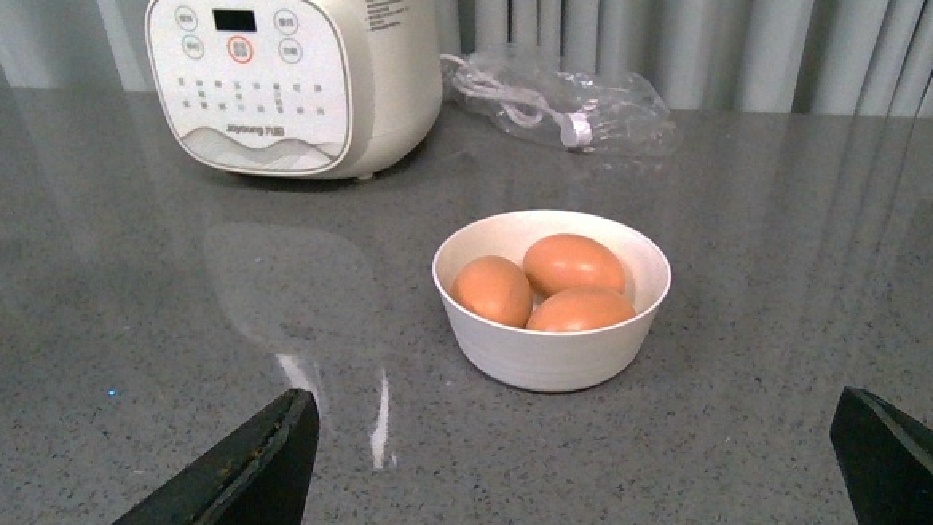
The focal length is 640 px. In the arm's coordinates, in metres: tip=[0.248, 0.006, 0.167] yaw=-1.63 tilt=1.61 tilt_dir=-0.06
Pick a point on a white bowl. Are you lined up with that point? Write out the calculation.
White bowl: at (551, 353)
Where the gripper would land, going straight down: below the image
Error right in the image ~ 0.007 m
Error up in the image ~ 0.154 m
Image right, in the arm's axes = (cos(yaw), sin(yaw)) = (cos(-1.63), sin(-1.63)) = (-0.059, -0.998)
Image up, in the arm's axes = (-sin(yaw), cos(yaw)) = (0.998, -0.059)
Move = error right * image right + error up * image up = 0.007 * (-0.059, -0.998) + 0.154 * (0.998, -0.059) = (0.153, -0.016) m
Target = tip + move = (0.248, 0.006) + (0.153, -0.016) = (0.401, -0.010) m
Length of the move = sqrt(0.153**2 + (-0.016)**2) = 0.154 m
Lined up (within 0.02 m)? 0.154 >= 0.02, so no
